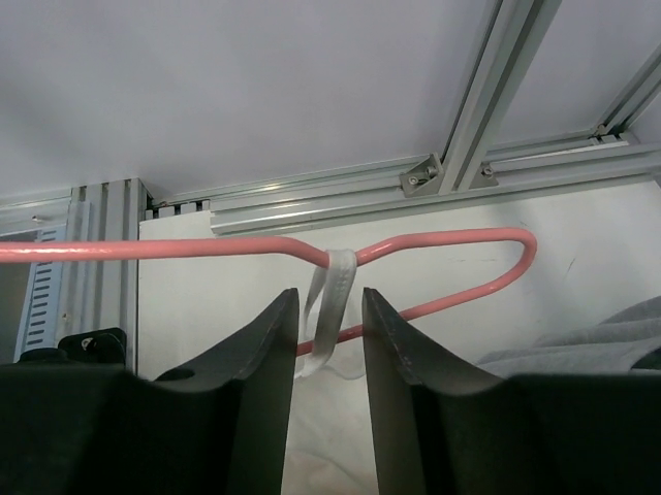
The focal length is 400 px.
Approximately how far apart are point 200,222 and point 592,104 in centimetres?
59.3

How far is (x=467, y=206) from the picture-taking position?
533mm

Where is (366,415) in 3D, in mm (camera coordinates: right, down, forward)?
(36, 169, 417)

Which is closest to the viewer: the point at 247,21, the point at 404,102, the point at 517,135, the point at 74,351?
the point at 247,21

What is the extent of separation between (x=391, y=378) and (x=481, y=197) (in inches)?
19.63

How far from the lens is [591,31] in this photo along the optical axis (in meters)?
0.48

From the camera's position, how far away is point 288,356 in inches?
4.24

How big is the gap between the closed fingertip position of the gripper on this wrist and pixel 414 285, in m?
0.35

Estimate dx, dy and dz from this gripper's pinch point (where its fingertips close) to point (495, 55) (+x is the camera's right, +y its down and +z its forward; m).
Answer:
(0.133, -0.177, 0.173)

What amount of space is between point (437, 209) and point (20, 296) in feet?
1.72

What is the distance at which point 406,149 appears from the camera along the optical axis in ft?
1.98

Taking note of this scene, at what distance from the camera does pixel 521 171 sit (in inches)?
20.43

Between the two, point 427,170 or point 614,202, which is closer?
point 427,170

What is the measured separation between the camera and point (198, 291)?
0.48m

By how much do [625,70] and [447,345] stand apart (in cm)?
45.6

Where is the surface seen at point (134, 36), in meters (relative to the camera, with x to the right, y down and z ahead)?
(-0.186, -0.205, 0.377)

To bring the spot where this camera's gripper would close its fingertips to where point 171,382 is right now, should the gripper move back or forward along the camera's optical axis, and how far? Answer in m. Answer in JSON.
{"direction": "back", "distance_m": 0.081}

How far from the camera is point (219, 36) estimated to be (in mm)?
393

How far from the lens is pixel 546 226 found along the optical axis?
0.52 m

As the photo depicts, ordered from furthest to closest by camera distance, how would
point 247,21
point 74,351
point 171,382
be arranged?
1. point 74,351
2. point 247,21
3. point 171,382

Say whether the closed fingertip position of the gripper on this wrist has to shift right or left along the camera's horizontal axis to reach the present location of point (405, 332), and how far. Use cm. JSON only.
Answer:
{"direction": "right", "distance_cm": 2.0}

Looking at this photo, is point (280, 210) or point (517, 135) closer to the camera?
point (280, 210)

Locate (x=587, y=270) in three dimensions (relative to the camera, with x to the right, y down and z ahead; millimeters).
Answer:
(317, 22, 495)

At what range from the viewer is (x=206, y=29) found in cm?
38.4

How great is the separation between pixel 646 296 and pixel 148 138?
63.4 cm

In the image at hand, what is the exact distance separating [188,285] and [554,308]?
1.432 ft
